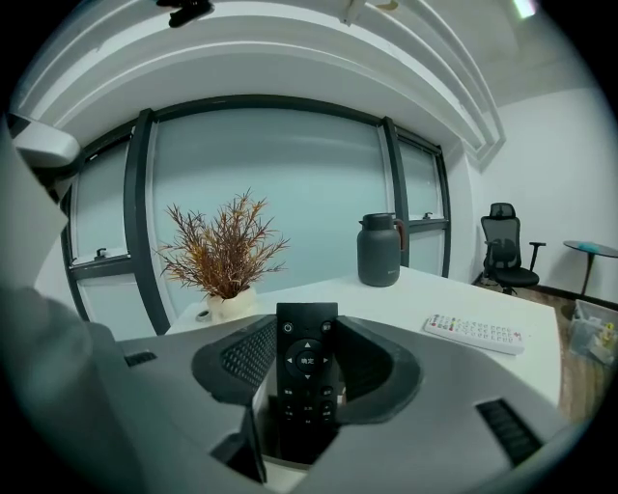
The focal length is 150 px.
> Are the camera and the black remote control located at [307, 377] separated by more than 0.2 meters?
No.
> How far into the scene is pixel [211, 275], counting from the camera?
0.223 meters.
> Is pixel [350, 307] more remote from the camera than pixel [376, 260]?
No.
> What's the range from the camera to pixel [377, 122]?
0.873 meters.
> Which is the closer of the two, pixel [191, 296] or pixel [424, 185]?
Pixel [191, 296].
